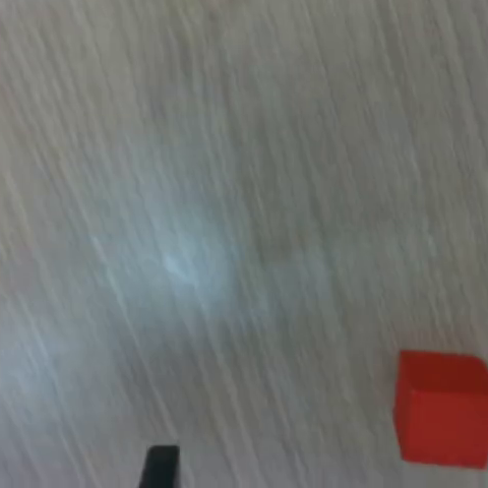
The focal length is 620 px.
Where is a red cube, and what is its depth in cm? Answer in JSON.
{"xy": [446, 407], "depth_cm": 18.2}
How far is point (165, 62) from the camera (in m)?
0.188
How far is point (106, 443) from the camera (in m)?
0.233
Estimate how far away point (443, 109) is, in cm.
18.1
